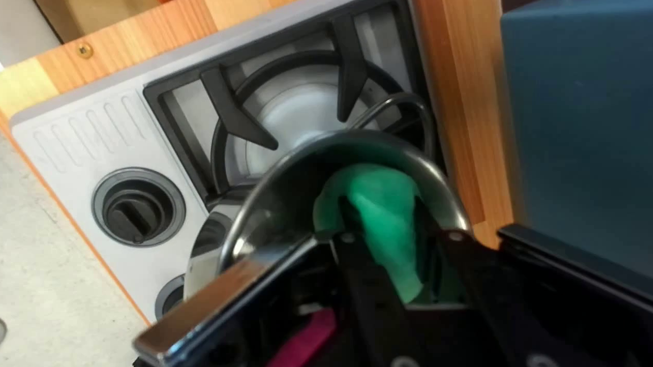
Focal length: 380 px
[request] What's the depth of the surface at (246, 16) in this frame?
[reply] About 0.200 m.
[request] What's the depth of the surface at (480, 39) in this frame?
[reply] About 0.220 m.
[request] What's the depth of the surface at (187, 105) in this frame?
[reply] About 0.200 m.
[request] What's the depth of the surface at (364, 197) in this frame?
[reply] About 0.142 m.
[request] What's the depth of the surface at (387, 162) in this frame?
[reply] About 0.156 m.
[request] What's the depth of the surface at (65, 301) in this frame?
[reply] About 0.975 m.
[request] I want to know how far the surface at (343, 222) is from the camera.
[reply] About 0.142 m.
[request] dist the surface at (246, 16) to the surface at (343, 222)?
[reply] Around 0.128 m.
